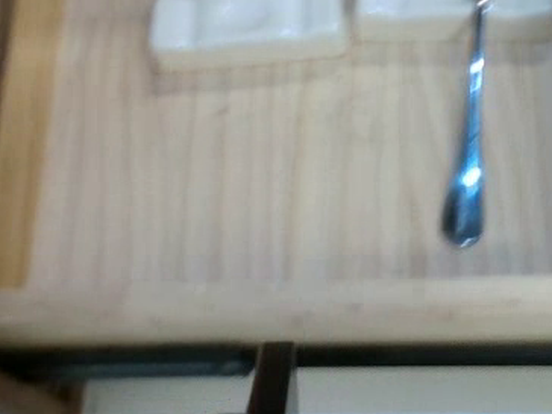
Are the camera and pixel (111, 52) more than 40 inches apart? Answer yes or no.
No
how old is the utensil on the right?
Can't tell its age from a photo.
Pixel (235, 210) — depth, in inches?
Approx. 18.5 inches
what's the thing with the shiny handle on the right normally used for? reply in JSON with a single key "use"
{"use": "eating or handling food"}
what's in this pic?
A blurry view of a pale wooden surface with white blocky objects along the top, a shiny metal utensil handle on the right, and dark parts along the bottom edge.
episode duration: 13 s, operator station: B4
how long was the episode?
The episode lasted 13 s.
Of the point at (475, 53) and the point at (343, 305), which is a longer way from the camera?
The point at (475, 53)
